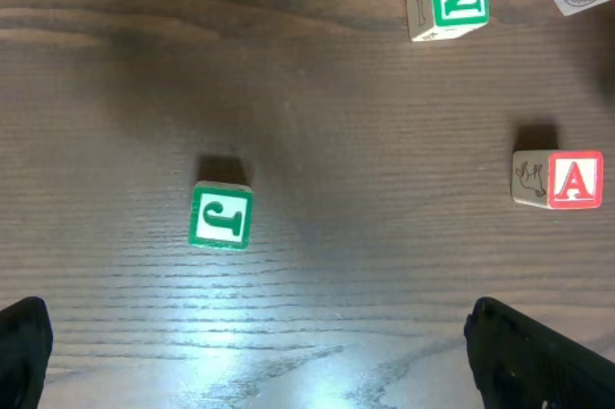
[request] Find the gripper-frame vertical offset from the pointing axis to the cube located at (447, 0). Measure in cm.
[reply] Up 5.5 centimeters.
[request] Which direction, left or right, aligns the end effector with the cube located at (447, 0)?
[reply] Right.
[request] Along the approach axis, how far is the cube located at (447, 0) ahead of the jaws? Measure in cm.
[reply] Approximately 15.8 centimeters.
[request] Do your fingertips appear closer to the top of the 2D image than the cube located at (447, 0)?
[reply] No.
